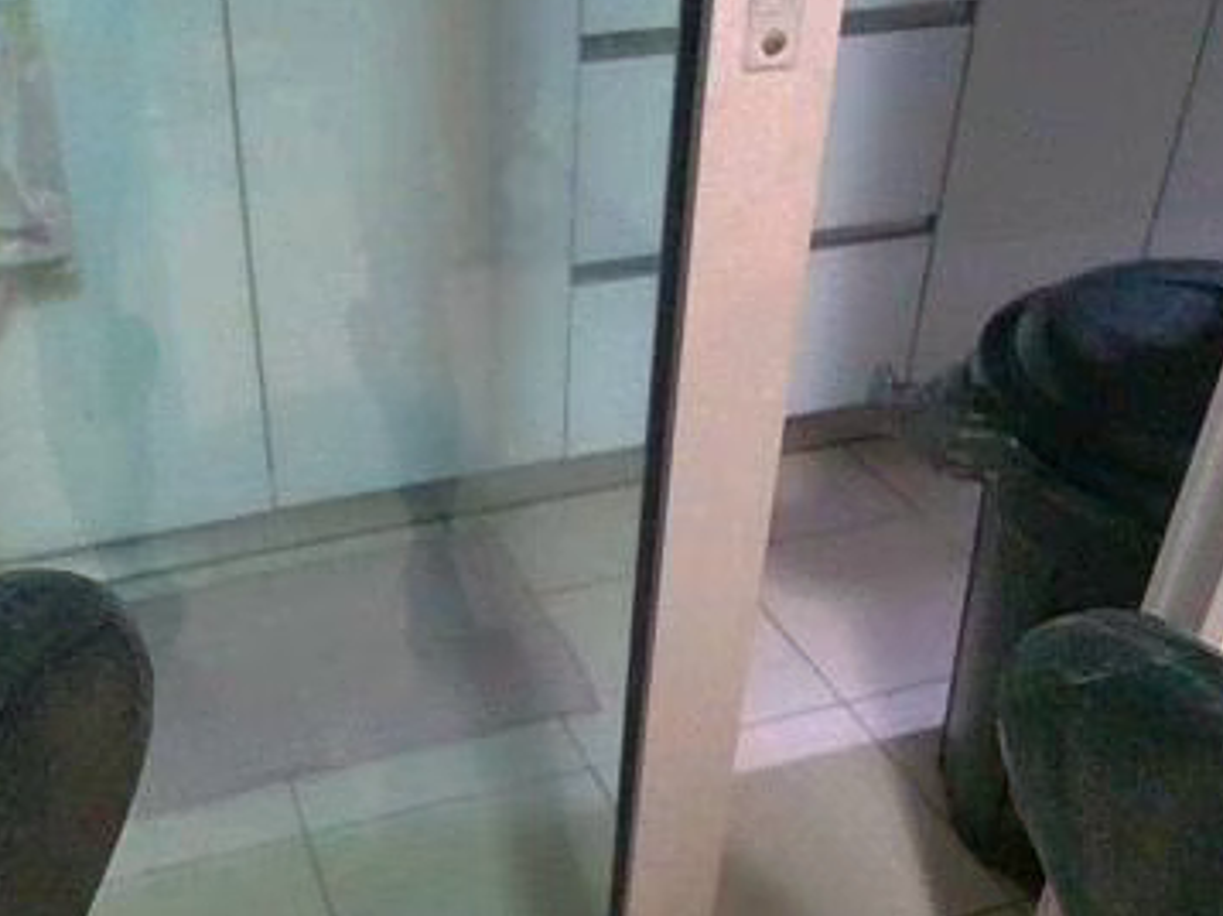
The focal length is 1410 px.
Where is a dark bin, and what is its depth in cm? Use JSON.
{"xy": [1081, 398], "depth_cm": 97.7}
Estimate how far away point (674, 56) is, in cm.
53.6
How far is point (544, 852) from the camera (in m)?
0.806
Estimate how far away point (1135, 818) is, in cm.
8.7
